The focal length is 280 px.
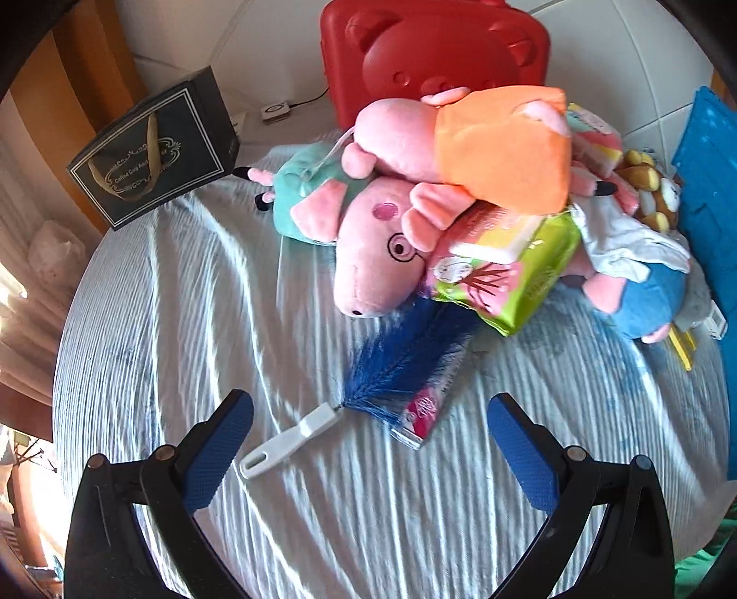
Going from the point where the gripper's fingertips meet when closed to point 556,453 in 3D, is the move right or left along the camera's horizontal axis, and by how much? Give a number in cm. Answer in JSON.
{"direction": "right", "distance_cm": 5.7}

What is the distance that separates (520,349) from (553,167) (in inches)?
5.74

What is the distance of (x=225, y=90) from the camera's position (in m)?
0.439

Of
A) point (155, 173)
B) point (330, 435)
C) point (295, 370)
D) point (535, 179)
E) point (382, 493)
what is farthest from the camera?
point (155, 173)

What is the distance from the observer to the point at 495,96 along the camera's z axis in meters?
0.138

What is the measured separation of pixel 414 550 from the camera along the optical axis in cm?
14.6

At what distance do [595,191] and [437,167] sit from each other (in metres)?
0.138

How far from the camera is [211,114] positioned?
29.6cm

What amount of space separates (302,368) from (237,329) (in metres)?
0.077

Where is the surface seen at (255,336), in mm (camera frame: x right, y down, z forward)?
(-98, 23, 237)

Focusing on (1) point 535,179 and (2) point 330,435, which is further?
(2) point 330,435

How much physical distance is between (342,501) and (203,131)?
0.469 m

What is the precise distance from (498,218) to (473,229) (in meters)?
0.023

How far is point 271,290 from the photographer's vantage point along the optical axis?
25.9 cm

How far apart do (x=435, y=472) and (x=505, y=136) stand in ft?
0.781

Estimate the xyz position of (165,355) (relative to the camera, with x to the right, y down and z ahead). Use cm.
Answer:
(-20.9, 4.6, 23.7)

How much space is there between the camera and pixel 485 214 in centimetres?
20.2

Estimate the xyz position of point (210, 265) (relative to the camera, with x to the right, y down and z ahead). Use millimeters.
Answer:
(-179, -52, 286)

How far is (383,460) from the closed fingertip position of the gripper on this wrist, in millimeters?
90

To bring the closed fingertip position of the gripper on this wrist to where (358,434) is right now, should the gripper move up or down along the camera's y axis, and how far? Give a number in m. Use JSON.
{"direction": "down", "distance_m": 0.056}

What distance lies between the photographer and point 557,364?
20.0 centimetres

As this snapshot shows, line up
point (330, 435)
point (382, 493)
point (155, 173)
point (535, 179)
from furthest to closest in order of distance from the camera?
point (155, 173) > point (330, 435) > point (382, 493) > point (535, 179)

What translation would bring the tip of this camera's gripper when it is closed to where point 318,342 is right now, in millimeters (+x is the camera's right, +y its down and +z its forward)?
(-39, -9, 100)

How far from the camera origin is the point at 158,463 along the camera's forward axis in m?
0.055

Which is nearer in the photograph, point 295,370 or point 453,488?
point 453,488

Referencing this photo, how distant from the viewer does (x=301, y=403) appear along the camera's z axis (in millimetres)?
208
